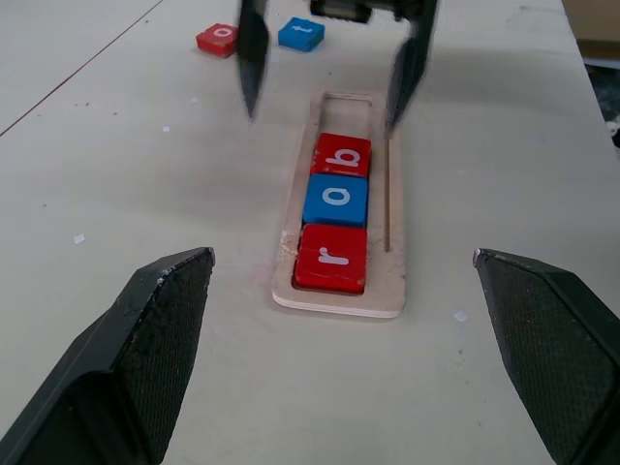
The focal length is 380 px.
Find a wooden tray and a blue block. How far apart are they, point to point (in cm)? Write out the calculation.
Wooden tray: pixel (395, 286), depth ≈ 16.8 cm
Blue block: pixel (299, 32), depth ≈ 30.3 cm
Difference in the image plane ≈ 19.3 cm
Depth difference = 30.3 - 16.8 = 13.5 cm
Total distance = √(difference in the image plane² + depth difference²) = √(19.3² + 13.5²) = 23.6 cm
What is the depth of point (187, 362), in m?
0.08
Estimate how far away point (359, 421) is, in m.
0.14
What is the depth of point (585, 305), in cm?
6.7
